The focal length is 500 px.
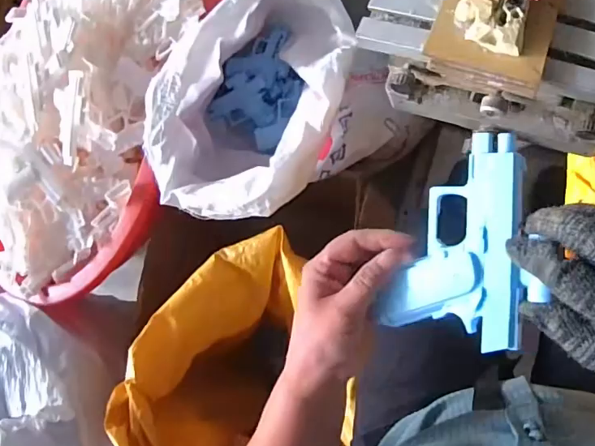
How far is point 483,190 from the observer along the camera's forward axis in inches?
12.05

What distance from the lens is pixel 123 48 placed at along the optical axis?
814mm

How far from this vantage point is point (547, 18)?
0.32 meters

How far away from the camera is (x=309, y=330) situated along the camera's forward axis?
34.3 centimetres

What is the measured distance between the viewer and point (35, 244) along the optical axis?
845mm

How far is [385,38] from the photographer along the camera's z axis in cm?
37.0

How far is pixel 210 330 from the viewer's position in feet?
2.45

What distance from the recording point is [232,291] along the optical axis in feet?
2.46

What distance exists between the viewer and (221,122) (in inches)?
40.73
